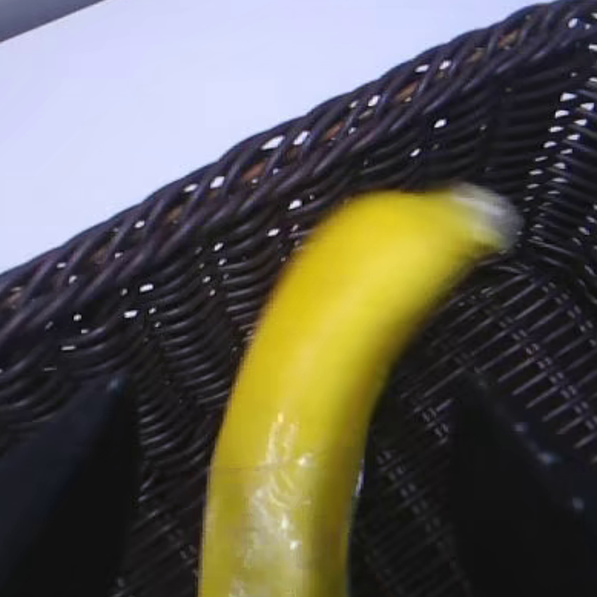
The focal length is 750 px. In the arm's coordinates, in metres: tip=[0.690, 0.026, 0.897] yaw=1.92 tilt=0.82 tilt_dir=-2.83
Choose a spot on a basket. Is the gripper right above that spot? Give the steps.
Basket: pixel (570, 338)
Where the gripper would land: (272, 518)
Gap right in the picture ≈ 0.105 m
Gap up in the picture ≈ 0.062 m
Picture right, in the arm's axes = (cos(yaw), sin(yaw)) = (cos(1.92), sin(1.92)) = (-0.342, 0.940)
Picture up, in the arm's axes = (-sin(yaw), cos(yaw)) = (-0.940, -0.342)
Move = gap right × picture right + gap up × picture up = 0.105 × (-0.342, 0.940) + 0.062 × (-0.940, -0.342) = (-0.094, 0.077) m
New position = tip + move = (0.690, 0.026) + (-0.094, 0.077) = (0.596, 0.103) m
Distance to move = √((-0.094)² + 0.077²) = 0.122 m
Lined up (within 0.02 m)? 0.122 ≥ 0.02, so no
